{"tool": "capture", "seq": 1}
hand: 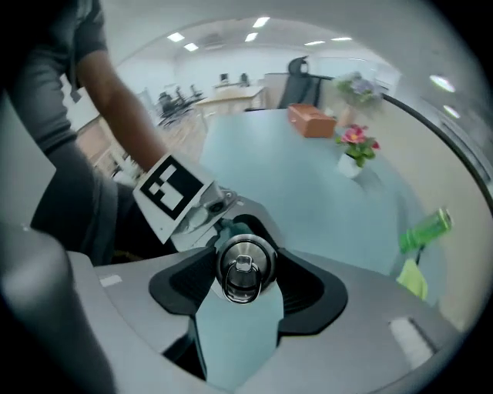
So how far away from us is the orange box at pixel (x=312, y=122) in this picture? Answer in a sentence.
The distance between the lens and the orange box at pixel (x=312, y=122) is 38.5 centimeters.
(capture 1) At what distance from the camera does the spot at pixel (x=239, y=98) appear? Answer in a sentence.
The camera is separated from the spot at pixel (x=239, y=98) by 118.7 centimeters.
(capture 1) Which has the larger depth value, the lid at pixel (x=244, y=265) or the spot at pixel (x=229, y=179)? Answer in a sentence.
Looking at the lid at pixel (x=244, y=265) and the spot at pixel (x=229, y=179), the one further back is the spot at pixel (x=229, y=179).
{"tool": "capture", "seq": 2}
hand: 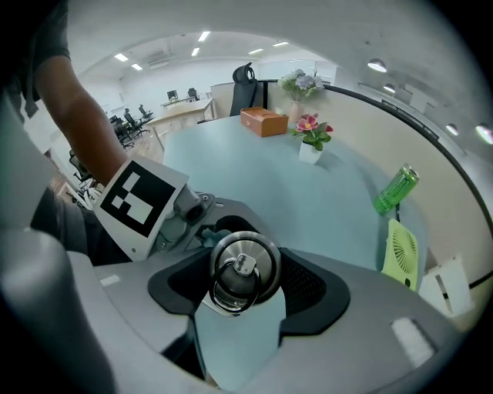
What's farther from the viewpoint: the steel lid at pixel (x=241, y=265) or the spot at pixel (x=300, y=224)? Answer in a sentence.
Comparing how far the steel lid at pixel (x=241, y=265) and the spot at pixel (x=300, y=224) are from the camera, the farther is the spot at pixel (x=300, y=224).
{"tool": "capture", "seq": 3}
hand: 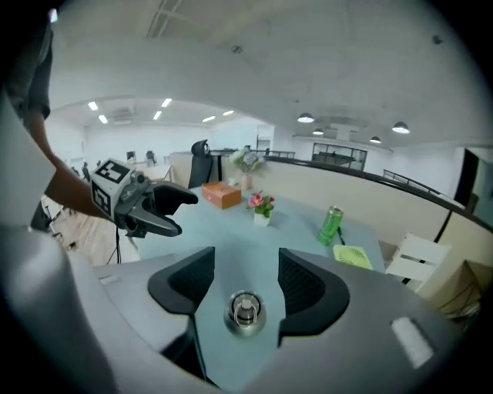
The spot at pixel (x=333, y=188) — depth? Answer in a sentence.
In camera coordinates, the spot at pixel (x=333, y=188) has a depth of 58.0 centimeters.
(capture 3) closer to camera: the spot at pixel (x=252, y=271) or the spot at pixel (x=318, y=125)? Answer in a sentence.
Between the spot at pixel (x=252, y=271) and the spot at pixel (x=318, y=125), the one more in the foreground is the spot at pixel (x=252, y=271).
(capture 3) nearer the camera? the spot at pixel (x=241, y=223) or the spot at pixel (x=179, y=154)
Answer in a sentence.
Between the spot at pixel (x=241, y=223) and the spot at pixel (x=179, y=154), the lens is nearest to the spot at pixel (x=241, y=223).
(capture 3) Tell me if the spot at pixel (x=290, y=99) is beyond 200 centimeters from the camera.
yes
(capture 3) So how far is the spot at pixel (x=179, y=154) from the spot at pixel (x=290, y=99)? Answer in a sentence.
Measured in 3D, the distance from the spot at pixel (x=179, y=154) to the spot at pixel (x=290, y=99) is 472.0 centimeters.
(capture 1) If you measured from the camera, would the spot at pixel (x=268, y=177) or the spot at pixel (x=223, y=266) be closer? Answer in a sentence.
Comparing how far the spot at pixel (x=268, y=177) and the spot at pixel (x=223, y=266) are from the camera, the nearer is the spot at pixel (x=223, y=266).
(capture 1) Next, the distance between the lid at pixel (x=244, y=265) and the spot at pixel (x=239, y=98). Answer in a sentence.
The actual distance between the lid at pixel (x=244, y=265) and the spot at pixel (x=239, y=98) is close to 162.9 centimeters.
